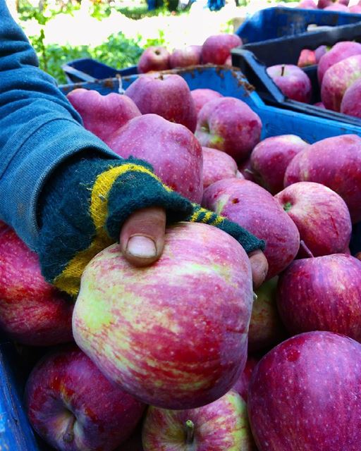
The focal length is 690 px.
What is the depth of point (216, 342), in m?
0.329
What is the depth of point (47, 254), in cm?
37.9
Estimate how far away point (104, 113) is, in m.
0.616
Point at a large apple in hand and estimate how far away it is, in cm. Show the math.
Location: (170, 317)
Edge pixels: (98, 365), (249, 263)
Apparent size = √((249 − 98)² + (365 − 263)²) = 182 px
Physical size ≈ 8.8 cm
Distance = focal length × physical size / apparent size = 690 × 8.8 / 182 = 33.4 cm
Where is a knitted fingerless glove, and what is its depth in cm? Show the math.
Location: (105, 211)
Edge pixels: (41, 224), (261, 241)
Apparent size = √((261 − 41)² + (241 − 224)²) = 221 px
Physical size ≈ 11.9 cm
Distance = focal length × physical size / apparent size = 690 × 11.9 / 221 = 37.2 cm
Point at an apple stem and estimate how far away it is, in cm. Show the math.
Location: (70, 430)
Edge pixels: (66, 442), (73, 415)
Apparent size = √((73 − 66)² + (442 − 415)²) = 28 px
Physical size ≈ 1.9 cm
Distance = focal length × physical size / apparent size = 690 × 1.9 / 28 = 46.8 cm
